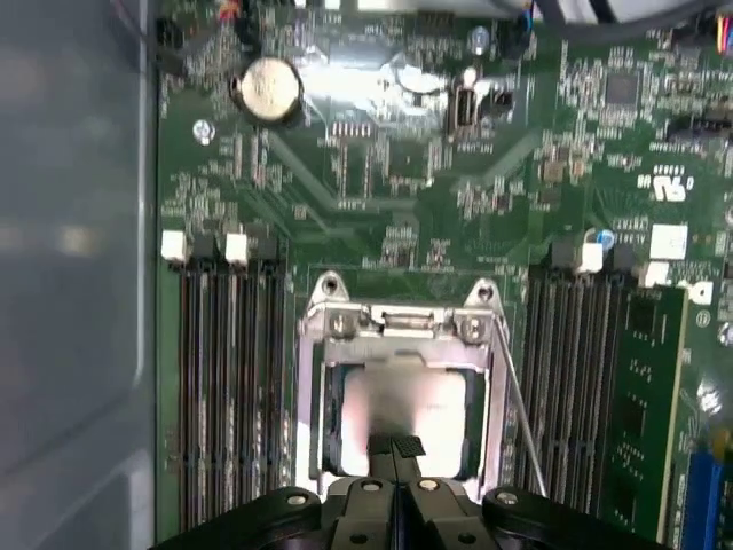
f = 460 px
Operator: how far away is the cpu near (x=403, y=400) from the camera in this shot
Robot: About 6.4 inches
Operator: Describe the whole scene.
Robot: A green motherboard fills most of the view, with a metal-framed processor socket in the lower middle and banks of dark memory slots on both sides. A round coin battery sits near the top left, and a green module stands in the slots on the right. A black gripper reaches in from the bottom, and a smooth grey surface runs along the left side.
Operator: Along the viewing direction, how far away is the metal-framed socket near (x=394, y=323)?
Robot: About 6.4 inches
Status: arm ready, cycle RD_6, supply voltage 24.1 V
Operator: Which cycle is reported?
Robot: The reported cycle is RD_6.
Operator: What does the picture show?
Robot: A black gripper reaches over a metal-framed processor socket on a green circuit board.
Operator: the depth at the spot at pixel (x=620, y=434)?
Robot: About 6.3 inches
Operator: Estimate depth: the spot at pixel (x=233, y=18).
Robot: About 5.6 inches
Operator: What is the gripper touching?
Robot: The gripper's tips are over the shiny metal plate in the socket, but it isn't clear whether they are touching it.
